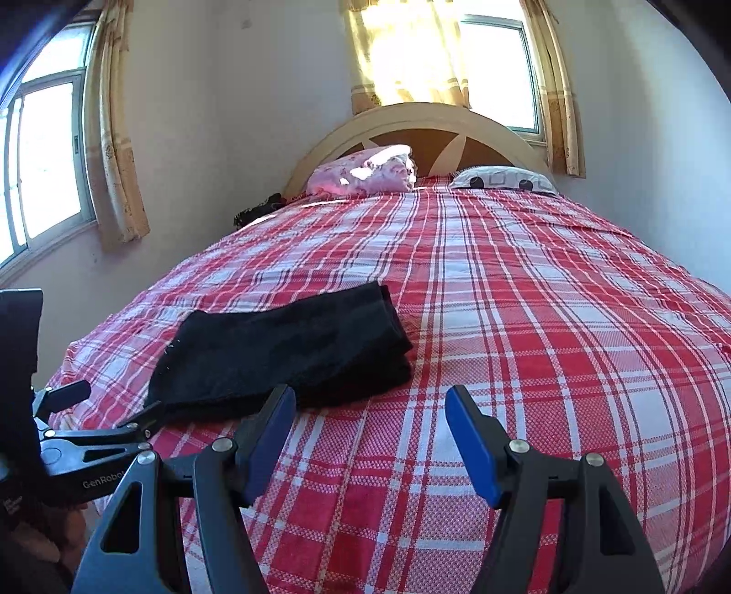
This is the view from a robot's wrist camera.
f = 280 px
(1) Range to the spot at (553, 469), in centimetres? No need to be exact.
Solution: 6
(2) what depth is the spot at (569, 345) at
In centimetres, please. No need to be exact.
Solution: 22
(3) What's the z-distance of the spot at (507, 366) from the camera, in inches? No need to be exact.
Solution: 9
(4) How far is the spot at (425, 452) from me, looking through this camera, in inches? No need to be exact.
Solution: 7
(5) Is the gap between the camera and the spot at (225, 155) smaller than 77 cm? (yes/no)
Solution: No
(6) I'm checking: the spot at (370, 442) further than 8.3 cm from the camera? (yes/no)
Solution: Yes
